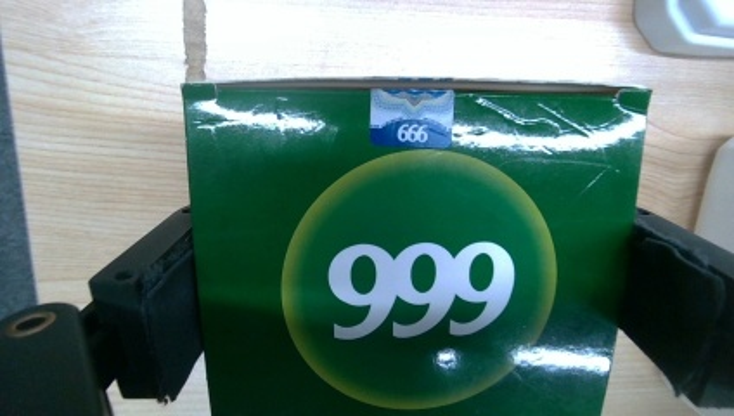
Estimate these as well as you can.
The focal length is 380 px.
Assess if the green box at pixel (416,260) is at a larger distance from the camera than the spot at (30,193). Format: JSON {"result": false}
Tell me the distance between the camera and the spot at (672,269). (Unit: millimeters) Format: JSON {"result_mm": 69}
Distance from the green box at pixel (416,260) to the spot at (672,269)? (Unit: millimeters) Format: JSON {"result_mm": 48}
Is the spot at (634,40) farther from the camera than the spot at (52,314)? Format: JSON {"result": true}
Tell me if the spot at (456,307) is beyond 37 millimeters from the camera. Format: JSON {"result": true}
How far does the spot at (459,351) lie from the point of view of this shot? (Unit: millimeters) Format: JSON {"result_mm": 77}
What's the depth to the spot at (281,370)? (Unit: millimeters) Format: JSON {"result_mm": 76}
